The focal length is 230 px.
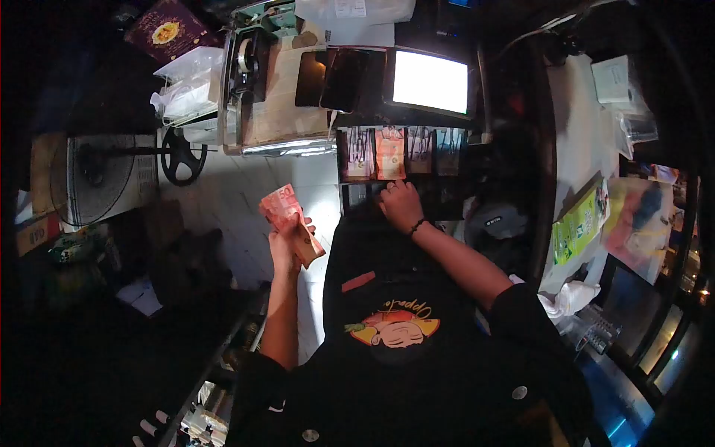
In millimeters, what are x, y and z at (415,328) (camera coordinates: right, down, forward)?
(58, 124, 244)

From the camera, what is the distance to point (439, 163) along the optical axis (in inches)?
20.58

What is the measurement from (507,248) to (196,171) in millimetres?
1693

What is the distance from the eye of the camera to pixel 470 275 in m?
0.341

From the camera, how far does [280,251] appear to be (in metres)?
0.391

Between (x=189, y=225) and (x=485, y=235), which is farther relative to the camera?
(x=189, y=225)

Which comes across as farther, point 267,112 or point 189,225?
point 189,225

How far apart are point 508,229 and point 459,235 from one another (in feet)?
0.610

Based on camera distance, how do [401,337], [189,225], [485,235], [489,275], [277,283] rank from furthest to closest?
[189,225] > [485,235] > [277,283] > [489,275] > [401,337]

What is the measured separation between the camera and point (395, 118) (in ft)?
1.443

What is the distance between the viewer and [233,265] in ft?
4.254

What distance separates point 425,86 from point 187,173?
57.14 inches

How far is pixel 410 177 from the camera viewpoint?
0.556m

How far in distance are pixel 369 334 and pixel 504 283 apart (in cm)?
23.5

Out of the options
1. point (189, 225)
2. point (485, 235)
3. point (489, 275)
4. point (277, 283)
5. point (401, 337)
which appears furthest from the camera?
point (189, 225)

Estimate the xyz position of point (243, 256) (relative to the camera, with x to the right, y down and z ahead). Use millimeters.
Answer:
(-784, 216, 1301)

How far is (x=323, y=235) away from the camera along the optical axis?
4.116 ft

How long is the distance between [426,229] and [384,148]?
21.4 cm

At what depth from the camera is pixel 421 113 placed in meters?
0.437

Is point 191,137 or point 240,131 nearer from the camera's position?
point 240,131

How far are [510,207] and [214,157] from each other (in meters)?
1.531

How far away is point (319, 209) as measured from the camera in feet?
4.056

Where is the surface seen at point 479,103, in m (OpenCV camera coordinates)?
(0.254, -0.268, 0.418)
